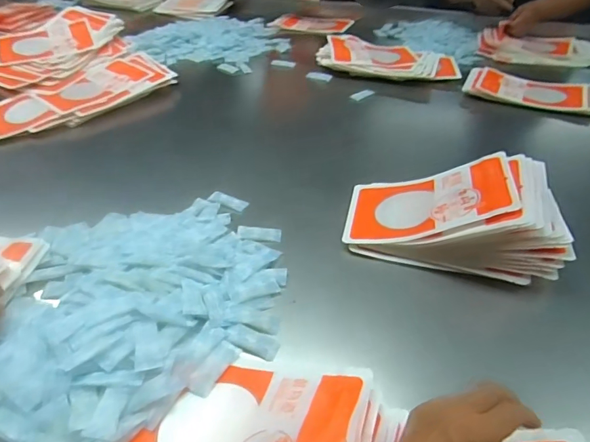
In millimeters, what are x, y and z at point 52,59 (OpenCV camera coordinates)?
(-622, -415, 1120)

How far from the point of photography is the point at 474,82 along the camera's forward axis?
3.519 feet

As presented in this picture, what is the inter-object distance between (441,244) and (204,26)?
1.162 m

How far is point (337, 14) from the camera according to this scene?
1628 mm

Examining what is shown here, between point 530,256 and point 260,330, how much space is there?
35.2 centimetres

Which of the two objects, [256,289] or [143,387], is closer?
[143,387]

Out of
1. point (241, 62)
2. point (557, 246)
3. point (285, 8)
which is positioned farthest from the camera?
point (285, 8)

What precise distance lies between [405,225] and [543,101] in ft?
1.957

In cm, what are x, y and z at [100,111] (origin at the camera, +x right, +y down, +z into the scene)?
(-44.7, -25.0, 100.0)

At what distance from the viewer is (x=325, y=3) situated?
1669mm

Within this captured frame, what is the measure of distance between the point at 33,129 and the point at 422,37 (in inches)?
44.35

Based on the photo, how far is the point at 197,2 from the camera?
5.437 feet

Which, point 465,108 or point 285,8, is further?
point 285,8

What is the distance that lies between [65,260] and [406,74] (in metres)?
0.891

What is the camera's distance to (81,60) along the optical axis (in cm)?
113.1

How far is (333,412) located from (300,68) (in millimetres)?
1038

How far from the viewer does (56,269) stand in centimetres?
61.1

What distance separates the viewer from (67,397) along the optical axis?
44.3cm

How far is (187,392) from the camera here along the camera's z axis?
1.543 ft

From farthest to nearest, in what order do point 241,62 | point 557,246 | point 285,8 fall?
1. point 285,8
2. point 241,62
3. point 557,246

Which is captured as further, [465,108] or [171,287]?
[465,108]

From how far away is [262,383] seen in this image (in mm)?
466

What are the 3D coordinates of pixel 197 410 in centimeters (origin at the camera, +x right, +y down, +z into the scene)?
(-10.2, 19.7, 45.5)
